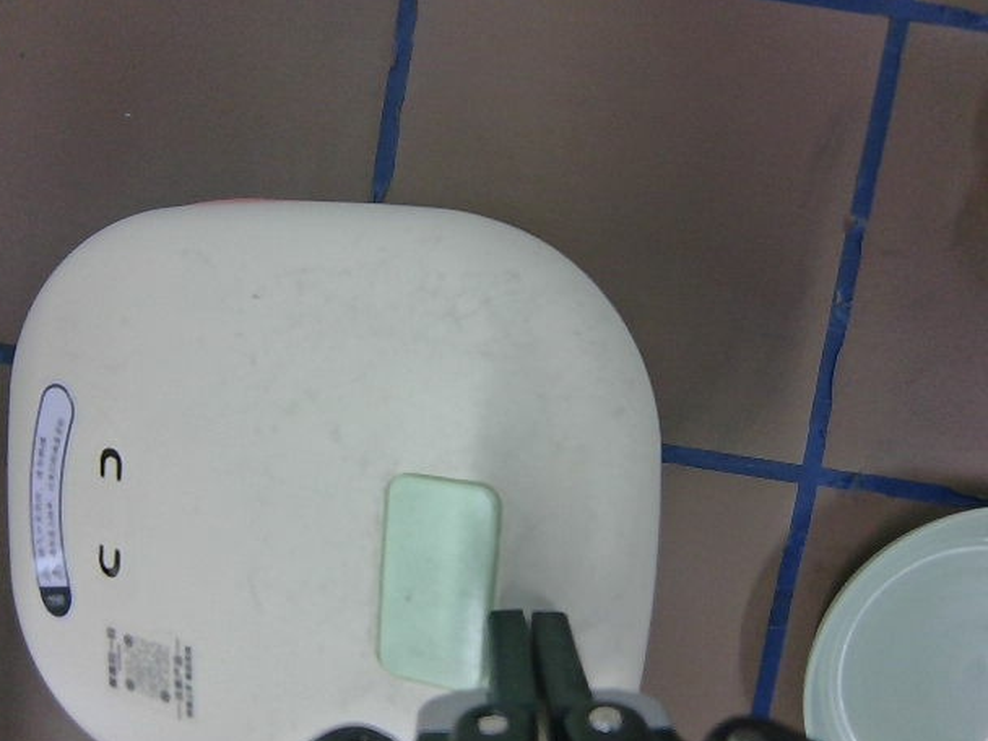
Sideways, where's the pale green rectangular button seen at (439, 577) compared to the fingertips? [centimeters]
left: 2.1 centimeters

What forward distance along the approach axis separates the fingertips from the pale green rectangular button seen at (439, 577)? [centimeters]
approximately 3.6 centimeters

